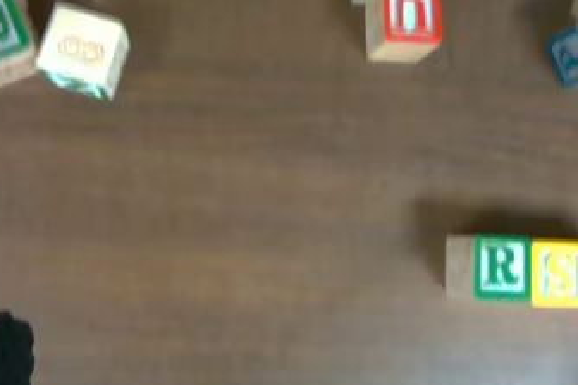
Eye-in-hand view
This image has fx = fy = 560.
If I wanted my jaws lined up with the yellow cube seen at (x=563, y=291), how far would I slide sideways? Measure in inches. Reply in plain English.
I'd say 4.9 inches right.
